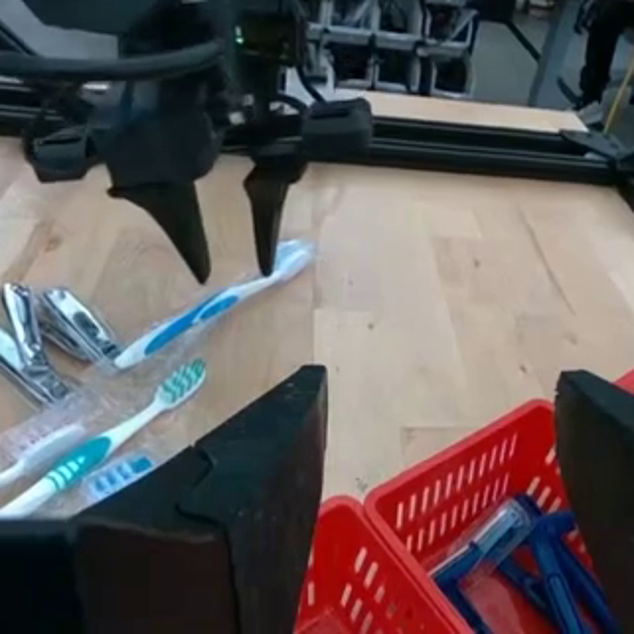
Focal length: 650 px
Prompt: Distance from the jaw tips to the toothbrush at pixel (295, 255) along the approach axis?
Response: 0.344 m ahead.

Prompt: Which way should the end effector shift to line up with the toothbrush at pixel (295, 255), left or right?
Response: That's left.

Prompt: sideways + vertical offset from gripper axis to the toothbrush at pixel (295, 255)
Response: Move the gripper 0.069 m left and 0.089 m down.

